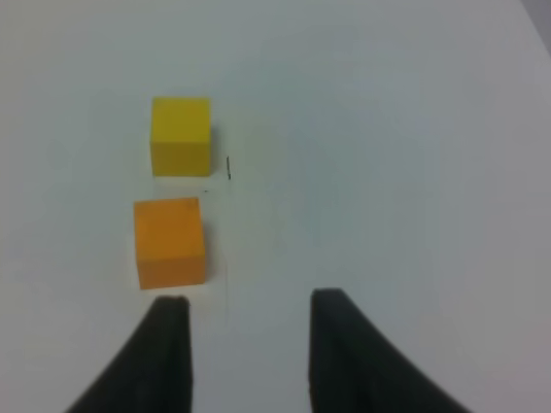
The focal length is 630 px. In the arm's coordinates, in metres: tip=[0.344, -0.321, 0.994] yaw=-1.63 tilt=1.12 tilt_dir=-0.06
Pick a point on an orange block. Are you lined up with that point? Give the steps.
Orange block: pixel (168, 241)
Spot straight below the gripper: below the picture
Error right in the picture: about -0.027 m
Error up in the picture: about 0.149 m
Picture right, in the arm's axes = (cos(yaw), sin(yaw)) = (cos(-1.63), sin(-1.63)) = (-0.059, -0.998)
Picture up, in the arm's axes = (-sin(yaw), cos(yaw)) = (0.998, -0.059)
Move = error right * picture right + error up * picture up = -0.027 * (-0.059, -0.998) + 0.149 * (0.998, -0.059) = (0.150, 0.018) m
Goal = tip + move = (0.344, -0.321) + (0.150, 0.018) = (0.494, -0.303) m
Length of the move = sqrt(0.150^2 + 0.018^2) = 0.151 m
Lined up (within 0.02 m)? 0.151 >= 0.02, so no
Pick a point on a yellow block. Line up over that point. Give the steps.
Yellow block: pixel (181, 135)
Spot straight below the gripper: below the picture
Error right in the picture: about -0.020 m
Error up in the picture: about 0.221 m
Picture right, in the arm's axes = (cos(yaw), sin(yaw)) = (cos(-1.63), sin(-1.63)) = (-0.059, -0.998)
Picture up, in the arm's axes = (-sin(yaw), cos(yaw)) = (0.998, -0.059)
Move = error right * picture right + error up * picture up = -0.020 * (-0.059, -0.998) + 0.221 * (0.998, -0.059) = (0.222, 0.007) m
Goal = tip + move = (0.344, -0.321) + (0.222, 0.007) = (0.566, -0.314) m
Length of the move = sqrt(0.222^2 + 0.007^2) = 0.222 m
Already lined up (within 0.02 m)? 0.222 >= 0.02, so no
